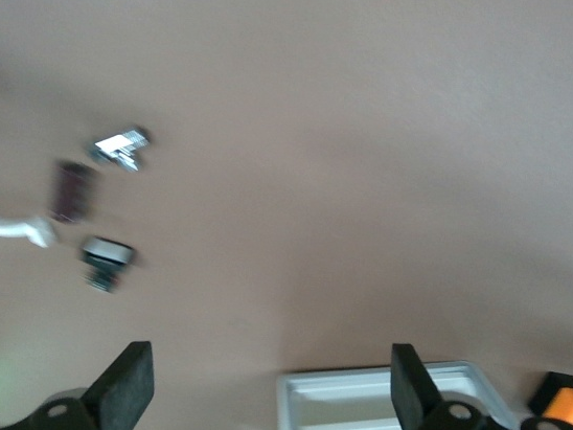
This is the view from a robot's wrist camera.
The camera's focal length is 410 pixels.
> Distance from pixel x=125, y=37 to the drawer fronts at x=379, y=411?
That's roughly 54.6 centimeters.
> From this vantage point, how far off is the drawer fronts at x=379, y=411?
Estimated at 54.7 centimeters.
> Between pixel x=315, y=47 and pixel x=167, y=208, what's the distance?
The distance is about 24.0 centimeters.
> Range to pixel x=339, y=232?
49.4 centimeters, roughly.
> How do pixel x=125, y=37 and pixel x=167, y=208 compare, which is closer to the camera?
Pixel x=125, y=37 is closest.
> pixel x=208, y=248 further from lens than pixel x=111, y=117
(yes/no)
yes
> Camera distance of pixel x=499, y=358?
Roughly 59.2 centimeters from the viewpoint.
